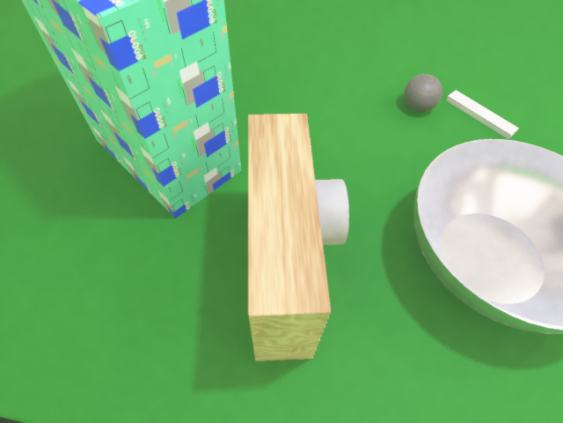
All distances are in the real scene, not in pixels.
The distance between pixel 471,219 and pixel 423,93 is 0.14 metres.
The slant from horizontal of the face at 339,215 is 39 degrees.
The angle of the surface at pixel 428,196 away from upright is 35 degrees.
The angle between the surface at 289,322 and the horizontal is 90 degrees.
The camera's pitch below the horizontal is 56 degrees.
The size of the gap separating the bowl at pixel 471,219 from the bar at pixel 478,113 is 0.09 metres.
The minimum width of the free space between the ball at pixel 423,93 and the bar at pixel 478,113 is 0.02 metres.
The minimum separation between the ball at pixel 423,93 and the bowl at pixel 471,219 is 0.10 metres.
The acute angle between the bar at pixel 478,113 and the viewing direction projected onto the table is 43 degrees.
